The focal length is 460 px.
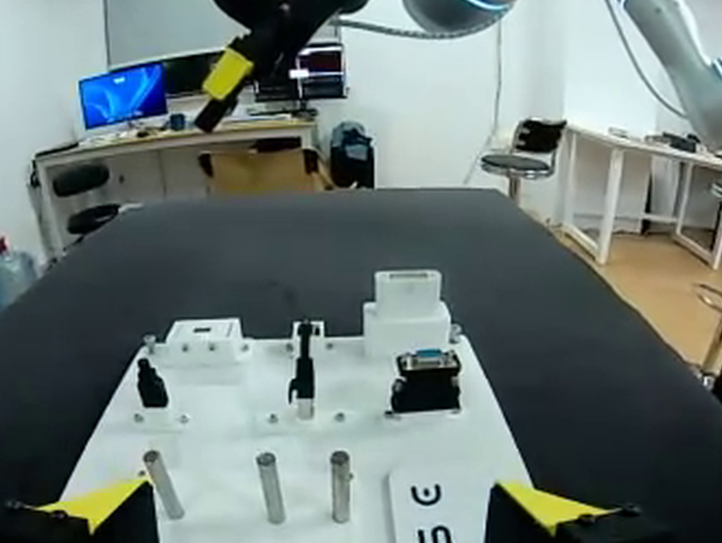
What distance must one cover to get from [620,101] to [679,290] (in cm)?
121.6

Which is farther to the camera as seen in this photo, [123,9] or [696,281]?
[123,9]

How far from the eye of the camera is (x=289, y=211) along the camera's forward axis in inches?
27.58

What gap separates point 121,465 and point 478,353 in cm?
25.4

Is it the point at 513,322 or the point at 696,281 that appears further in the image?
the point at 696,281

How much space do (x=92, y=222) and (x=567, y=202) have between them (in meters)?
2.868

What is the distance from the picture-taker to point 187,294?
0.434 metres

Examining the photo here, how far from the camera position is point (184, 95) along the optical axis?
2963 millimetres

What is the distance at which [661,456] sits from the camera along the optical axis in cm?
22.2

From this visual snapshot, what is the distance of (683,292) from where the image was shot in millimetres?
2282

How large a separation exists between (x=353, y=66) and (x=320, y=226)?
2643 millimetres

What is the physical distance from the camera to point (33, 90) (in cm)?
212.9

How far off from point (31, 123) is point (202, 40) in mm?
1359

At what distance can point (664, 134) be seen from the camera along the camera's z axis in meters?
2.517

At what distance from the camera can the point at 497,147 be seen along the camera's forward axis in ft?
10.231

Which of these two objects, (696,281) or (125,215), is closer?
(125,215)

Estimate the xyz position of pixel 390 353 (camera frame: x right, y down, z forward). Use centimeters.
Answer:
(2.1, 5.7, 32.1)

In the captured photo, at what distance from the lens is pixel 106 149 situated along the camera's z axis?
2288 millimetres

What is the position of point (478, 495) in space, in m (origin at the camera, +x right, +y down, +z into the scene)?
(0.060, 0.109, 0.204)

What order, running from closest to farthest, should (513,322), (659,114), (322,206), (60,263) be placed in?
(513,322) → (60,263) → (322,206) → (659,114)

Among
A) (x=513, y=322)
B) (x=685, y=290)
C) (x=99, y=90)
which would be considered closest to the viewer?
(x=513, y=322)

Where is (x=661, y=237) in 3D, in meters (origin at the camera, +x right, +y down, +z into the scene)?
(2.490, -0.340, 3.226)

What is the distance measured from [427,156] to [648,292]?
170.9 centimetres
